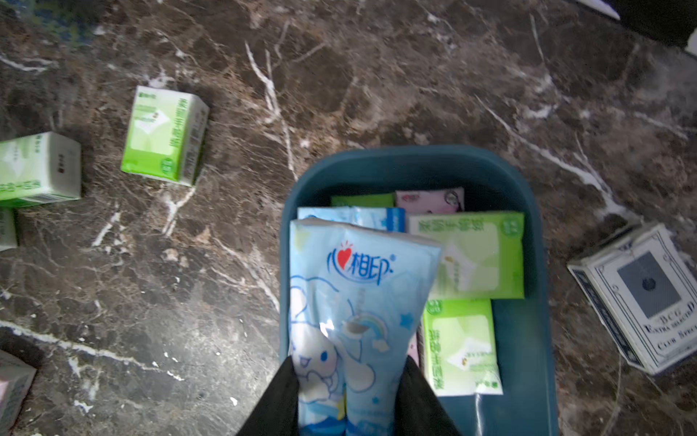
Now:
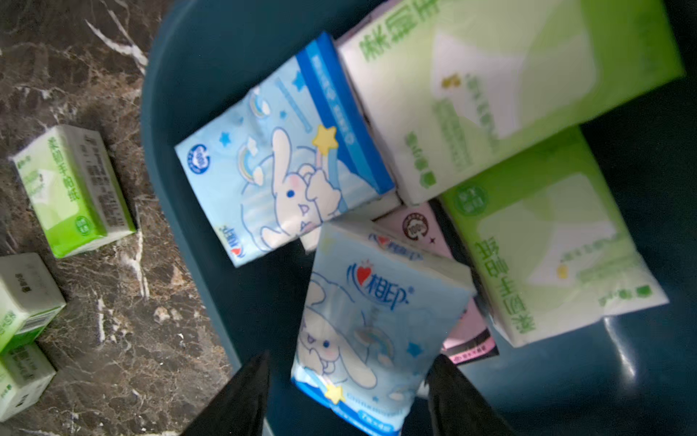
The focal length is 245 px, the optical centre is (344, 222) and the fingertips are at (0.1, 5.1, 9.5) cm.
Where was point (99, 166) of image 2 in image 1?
[198, 131]
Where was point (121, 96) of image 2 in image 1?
[241, 99]
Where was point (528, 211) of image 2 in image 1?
[458, 323]
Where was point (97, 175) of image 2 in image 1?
[194, 137]
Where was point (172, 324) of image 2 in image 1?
[176, 267]
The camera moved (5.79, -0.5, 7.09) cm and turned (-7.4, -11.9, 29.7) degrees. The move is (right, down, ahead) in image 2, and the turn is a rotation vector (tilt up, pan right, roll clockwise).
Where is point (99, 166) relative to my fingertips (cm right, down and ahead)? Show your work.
Match in image 1: (198, 131)
Lens distortion: small
With the camera's turn undone = (198, 131) rotated by (7.4, 11.9, -29.7) degrees = (224, 174)
Disparity in x = 224 − 99 = 125 px
Pixels from centre = 224 − 344 = -120 px
Depth = (focal length × move right − pixels from centre × move ahead) / disparity = (245 × 5.79 − (-120) × 7.09) / 125 = (1418.55 − (-850.8)) / 125 = 2269.35 / 125 = 18.2 cm
Right of the camera ≈ -18.3 cm
Down from the camera ≈ -3.9 cm
Offset = (right, down, depth) − fingertips = (-18.3, -3.9, 18.2) − (0.1, 5.1, 9.5) = (-18.4, -9.0, 8.7) cm
Between the fingers? no
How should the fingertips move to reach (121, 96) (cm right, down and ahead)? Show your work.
Match in image 1: (241, 99)
Lens distortion: small
With the camera's turn undone = (241, 99) rotated by (7.4, 11.9, -29.7) degrees = (238, 126)
Disparity in x = 238 − 121 = 117 px
Pixels from centre = 238 − 344 = -106 px
Depth = (focal length × move right − pixels from centre × move ahead) / disparity = (245 × 5.79 − (-106) × 7.09) / 117 = (1418.55 − (-751.54)) / 117 = 2170.09 / 117 = 18.5 cm
Right of the camera ≈ -16.9 cm
Down from the camera ≈ -9.0 cm
Offset = (right, down, depth) − fingertips = (-16.9, -9.0, 18.5) − (0.1, 5.1, 9.5) = (-17.0, -14.1, 9.0) cm
Between the fingers? no
